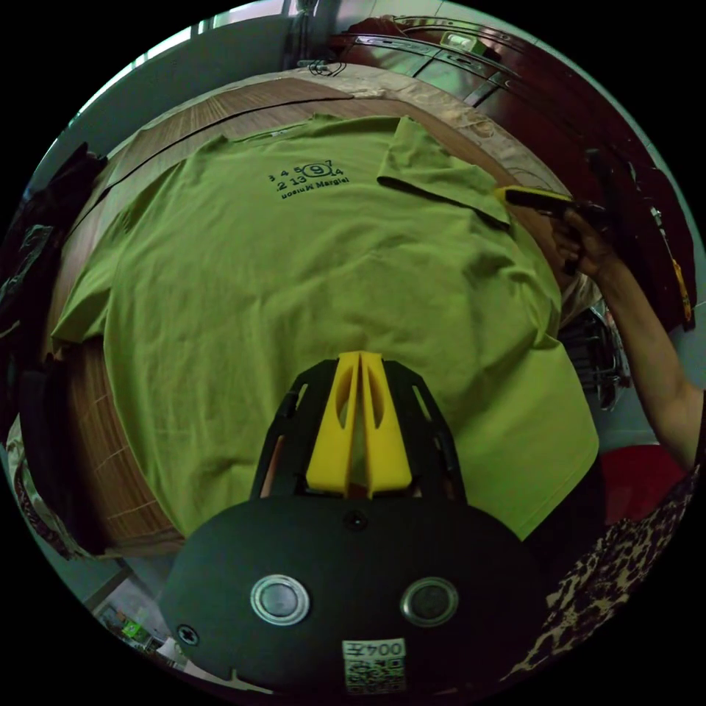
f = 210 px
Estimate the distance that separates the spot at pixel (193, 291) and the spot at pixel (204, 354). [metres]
Approximately 0.089 metres.
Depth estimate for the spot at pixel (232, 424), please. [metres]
0.201 metres, roughly.
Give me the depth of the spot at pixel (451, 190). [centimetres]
The camera is 29.4 centimetres from the spot at pixel (451, 190).
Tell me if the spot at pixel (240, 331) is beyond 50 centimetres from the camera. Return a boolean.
False
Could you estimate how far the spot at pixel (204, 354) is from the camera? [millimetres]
207 millimetres.
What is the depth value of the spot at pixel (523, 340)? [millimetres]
260 millimetres or so.
